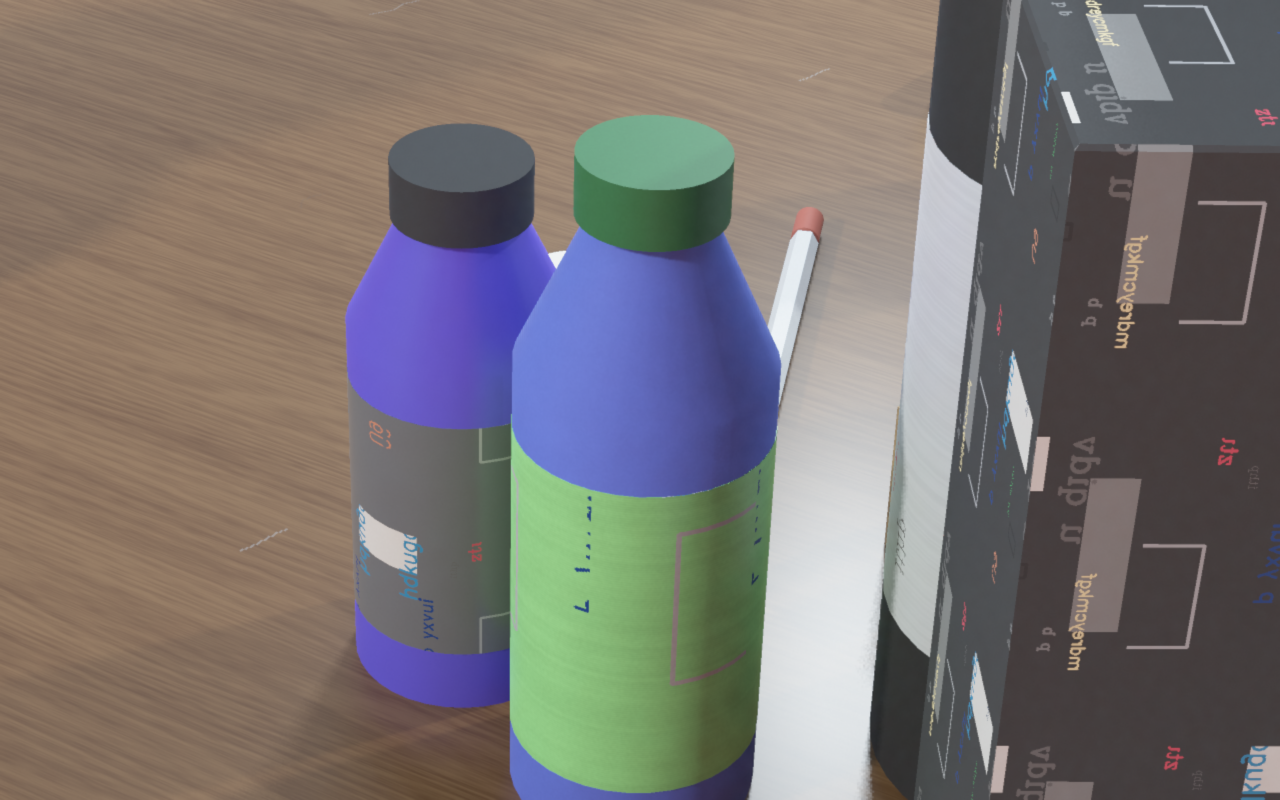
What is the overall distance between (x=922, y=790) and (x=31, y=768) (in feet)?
0.626

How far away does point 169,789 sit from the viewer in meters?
0.582

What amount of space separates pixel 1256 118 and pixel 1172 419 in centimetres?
4.9

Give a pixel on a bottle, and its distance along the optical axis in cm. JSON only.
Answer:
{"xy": [641, 484], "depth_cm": 52.1}

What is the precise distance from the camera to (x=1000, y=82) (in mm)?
464

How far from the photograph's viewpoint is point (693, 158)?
20.08 inches

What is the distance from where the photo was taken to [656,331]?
512 millimetres

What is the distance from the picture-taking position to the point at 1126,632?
1.480 feet

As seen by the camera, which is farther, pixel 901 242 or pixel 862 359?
pixel 901 242

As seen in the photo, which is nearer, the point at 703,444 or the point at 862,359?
the point at 703,444

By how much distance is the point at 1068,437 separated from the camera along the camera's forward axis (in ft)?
1.409

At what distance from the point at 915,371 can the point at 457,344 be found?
0.094 metres

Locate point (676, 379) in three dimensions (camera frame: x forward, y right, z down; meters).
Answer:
(0.514, 0.007, -0.004)

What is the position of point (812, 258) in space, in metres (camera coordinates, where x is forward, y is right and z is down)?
(0.770, 0.049, -0.040)

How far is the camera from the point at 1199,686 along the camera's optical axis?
458 millimetres

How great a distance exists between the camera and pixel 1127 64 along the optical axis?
42.5 cm

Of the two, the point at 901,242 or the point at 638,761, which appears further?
the point at 901,242

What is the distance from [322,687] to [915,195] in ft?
0.925
